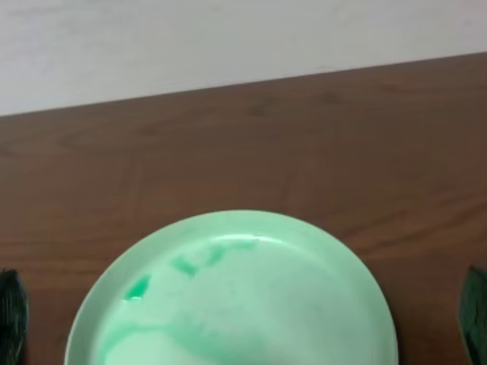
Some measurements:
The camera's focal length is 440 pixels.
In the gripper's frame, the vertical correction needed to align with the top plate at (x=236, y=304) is 143 millimeters down.
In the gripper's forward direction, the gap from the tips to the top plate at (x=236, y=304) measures 146 millimeters.
